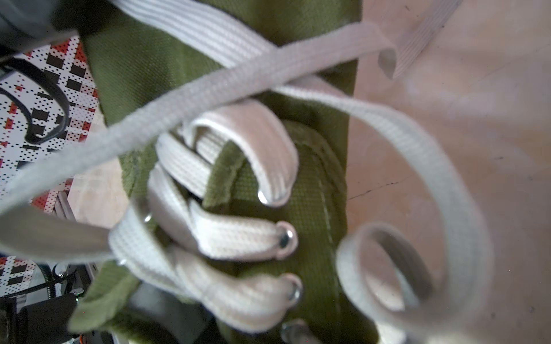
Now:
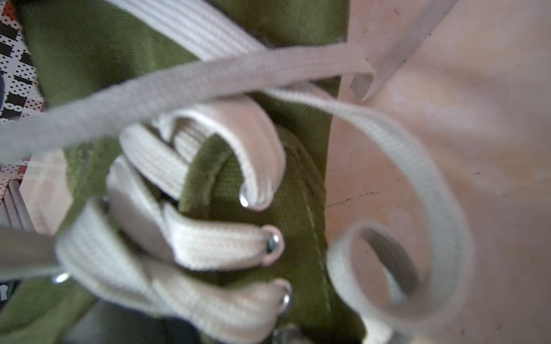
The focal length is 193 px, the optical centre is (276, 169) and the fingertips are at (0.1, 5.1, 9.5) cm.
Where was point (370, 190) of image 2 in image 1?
[390, 181]
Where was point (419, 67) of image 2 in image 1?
[435, 58]
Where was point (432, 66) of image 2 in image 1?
[447, 56]
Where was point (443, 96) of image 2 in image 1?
[460, 85]
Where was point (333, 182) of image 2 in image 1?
[353, 175]
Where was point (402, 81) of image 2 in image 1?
[417, 74]
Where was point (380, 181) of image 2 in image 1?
[399, 171]
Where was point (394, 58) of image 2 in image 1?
[412, 46]
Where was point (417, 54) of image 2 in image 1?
[432, 46]
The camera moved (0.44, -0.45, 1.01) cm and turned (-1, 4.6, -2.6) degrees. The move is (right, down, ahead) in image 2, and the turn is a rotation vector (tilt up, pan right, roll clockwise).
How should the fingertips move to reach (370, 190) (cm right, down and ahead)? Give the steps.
Match in image 1: (390, 181)
Lens distortion: small
With the camera's turn undone = (390, 181) rotated by (1, -4.6, 2.6) degrees = (369, 182)
Parallax in y = 182 − 190 = -8 px, too small to triangulate
Estimated depth ≈ 12.5 cm
Right of the camera = (x − centre x) × depth ÷ focal length = (370 − 276) × 12.5 ÷ 193 = 6.1 cm
Down from the camera = (y − centre y) × depth ÷ focal length = (190 − 169) × 12.5 ÷ 193 = 1.4 cm
Offset = (right, down, depth) − fingertips = (6.1, 1.4, 12.5) − (0.1, 5.1, 9.5) = (6.0, -3.7, 3.0) cm
Between the fingers? no
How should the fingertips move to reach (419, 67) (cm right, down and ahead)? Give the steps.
Match in image 1: (435, 58)
Lens distortion: small
With the camera's turn undone = (435, 58) rotated by (1, -4.6, 2.6) degrees = (416, 67)
Parallax in x = 416 − 419 = -3 px, too small to triangulate
Estimated depth ≈ 12.3 cm
Right of the camera ≈ 9.1 cm
Down from the camera ≈ -6.1 cm
Offset = (right, down, depth) − fingertips = (9.1, -6.1, 12.3) − (0.1, 5.1, 9.5) = (9.0, -11.2, 2.8) cm
Between the fingers? no
